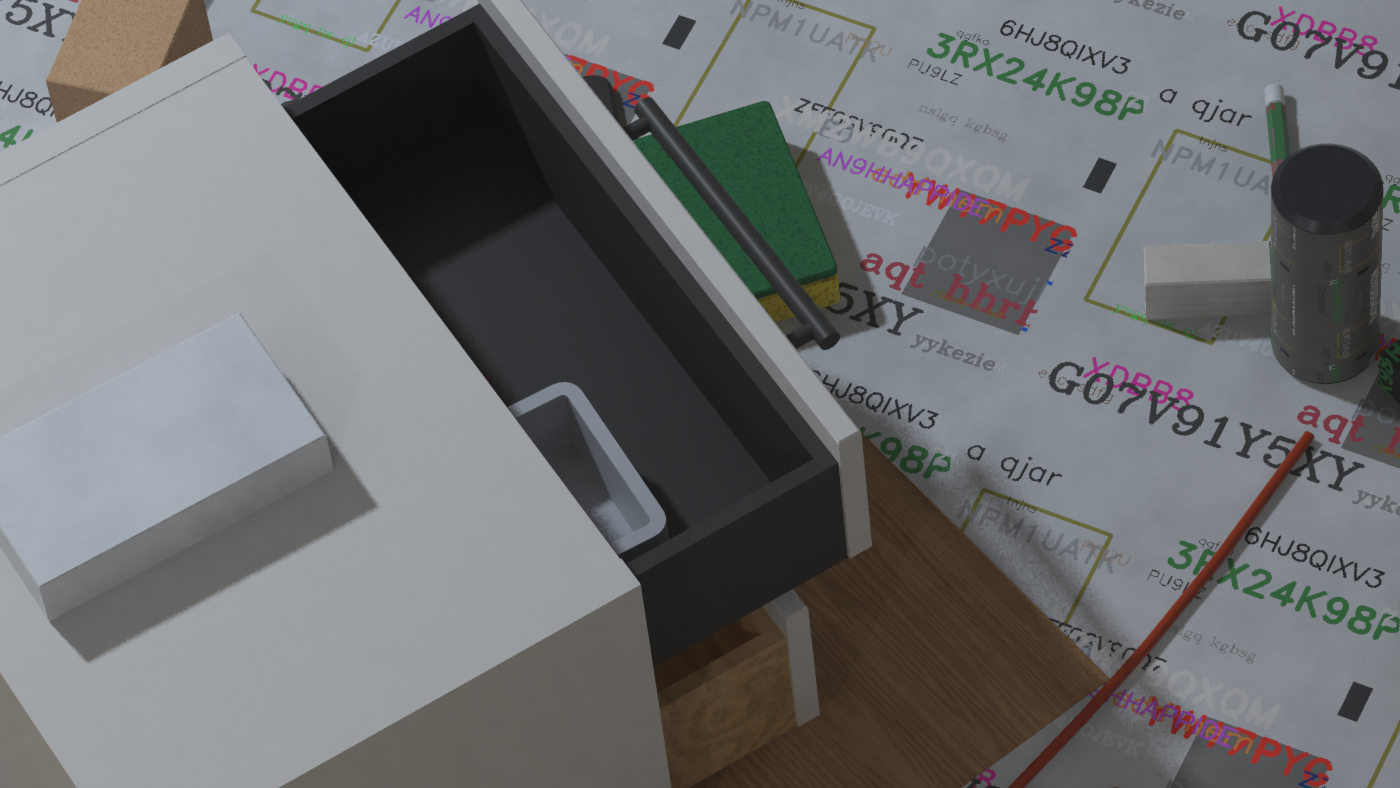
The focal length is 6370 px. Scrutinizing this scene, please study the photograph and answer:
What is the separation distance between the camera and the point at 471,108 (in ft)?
10.037

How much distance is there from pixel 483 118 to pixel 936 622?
1.070 ft

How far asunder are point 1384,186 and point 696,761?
0.483 meters

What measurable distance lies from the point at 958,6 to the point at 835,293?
0.195 meters

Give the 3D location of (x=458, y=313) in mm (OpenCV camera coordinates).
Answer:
(-114, -38, 3010)

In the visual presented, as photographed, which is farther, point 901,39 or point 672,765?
point 901,39

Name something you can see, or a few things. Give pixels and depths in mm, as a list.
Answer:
- can (1326,263): 3025 mm

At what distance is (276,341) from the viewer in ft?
9.419

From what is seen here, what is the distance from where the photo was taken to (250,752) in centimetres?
275.0

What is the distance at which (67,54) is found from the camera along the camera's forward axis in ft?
10.375

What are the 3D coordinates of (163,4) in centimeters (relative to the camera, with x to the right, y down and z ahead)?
(-26.7, -19.4, 317.6)

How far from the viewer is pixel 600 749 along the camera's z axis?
9.402 feet

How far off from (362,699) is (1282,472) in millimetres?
542

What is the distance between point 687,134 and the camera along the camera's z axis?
3.189 metres

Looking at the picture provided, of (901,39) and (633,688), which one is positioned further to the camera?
(901,39)

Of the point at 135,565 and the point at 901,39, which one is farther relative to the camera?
the point at 901,39

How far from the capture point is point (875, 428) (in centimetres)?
311.8

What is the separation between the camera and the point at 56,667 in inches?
109.50
